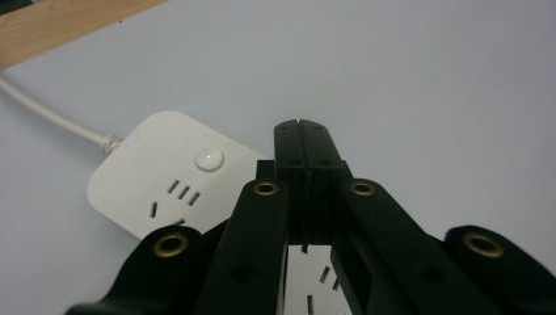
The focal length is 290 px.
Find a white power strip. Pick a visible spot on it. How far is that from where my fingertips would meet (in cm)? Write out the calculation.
Where the fingertips would meet: at (290, 145), depth ≈ 10.8 cm
White power strip: at (171, 180), depth ≈ 14.6 cm
Ahead = object depth - fingertip depth = 14.6 - 10.8 = 3.8 cm
Right of the fingertips ≈ -6.0 cm
Down from the fingertips ≈ 1.6 cm
Straight-line distance = sqrt(ahead^2 + right^2 + down^2) = sqrt(3.8^2 + (-6.0)^2 + 1.6^2) = 7.3 cm
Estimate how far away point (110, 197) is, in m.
0.14
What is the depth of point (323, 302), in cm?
12.4
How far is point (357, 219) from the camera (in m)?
0.07
